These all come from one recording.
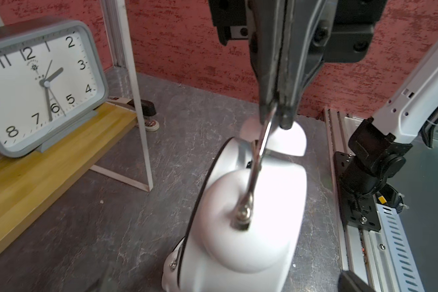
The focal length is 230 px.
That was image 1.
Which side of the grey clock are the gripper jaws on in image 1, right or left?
Right

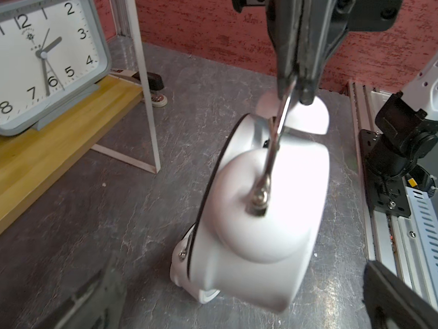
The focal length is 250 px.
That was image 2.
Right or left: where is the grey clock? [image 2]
Left

